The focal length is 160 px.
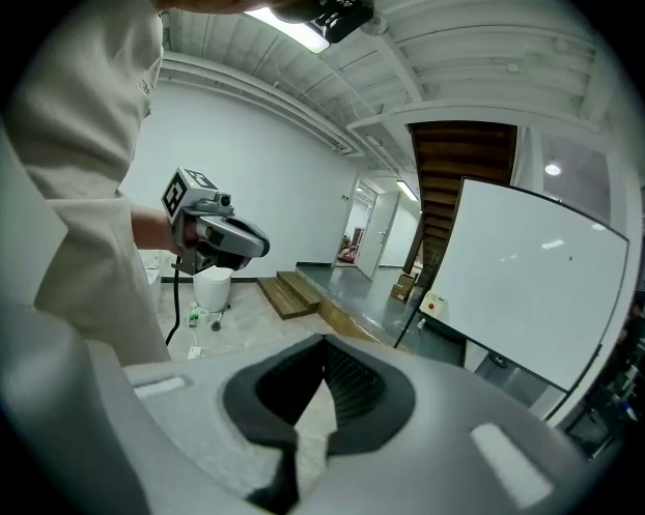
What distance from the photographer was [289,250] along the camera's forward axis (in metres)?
2.607

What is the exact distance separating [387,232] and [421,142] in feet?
6.059

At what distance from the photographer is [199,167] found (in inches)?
55.90

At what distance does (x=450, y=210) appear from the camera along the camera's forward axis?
2127 mm

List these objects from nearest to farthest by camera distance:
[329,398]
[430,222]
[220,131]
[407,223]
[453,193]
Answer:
[329,398] < [220,131] < [453,193] < [430,222] < [407,223]

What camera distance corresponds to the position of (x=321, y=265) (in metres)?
3.209

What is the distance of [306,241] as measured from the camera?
9.072 feet

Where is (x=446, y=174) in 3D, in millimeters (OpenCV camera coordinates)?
(1777, -1189, 1736)

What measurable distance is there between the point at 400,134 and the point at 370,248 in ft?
7.805

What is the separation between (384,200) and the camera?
334.9 cm

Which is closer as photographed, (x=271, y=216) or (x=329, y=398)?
(x=329, y=398)

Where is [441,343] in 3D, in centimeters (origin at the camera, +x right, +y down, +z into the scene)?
(139.4, 101.7, 144.3)

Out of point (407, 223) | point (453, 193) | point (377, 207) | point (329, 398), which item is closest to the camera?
point (329, 398)

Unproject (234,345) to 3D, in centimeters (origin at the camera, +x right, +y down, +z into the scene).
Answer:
(-78.1, 78.7, 118.5)

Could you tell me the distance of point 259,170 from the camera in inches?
73.96

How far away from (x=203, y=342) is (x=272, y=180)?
2.094 meters

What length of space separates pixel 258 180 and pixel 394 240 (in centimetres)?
394.0

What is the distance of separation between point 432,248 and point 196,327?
4163mm

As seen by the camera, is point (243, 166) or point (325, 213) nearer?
point (243, 166)

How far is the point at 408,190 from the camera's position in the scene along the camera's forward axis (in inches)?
128.59

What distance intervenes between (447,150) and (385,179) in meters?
2.250

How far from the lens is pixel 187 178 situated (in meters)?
0.170
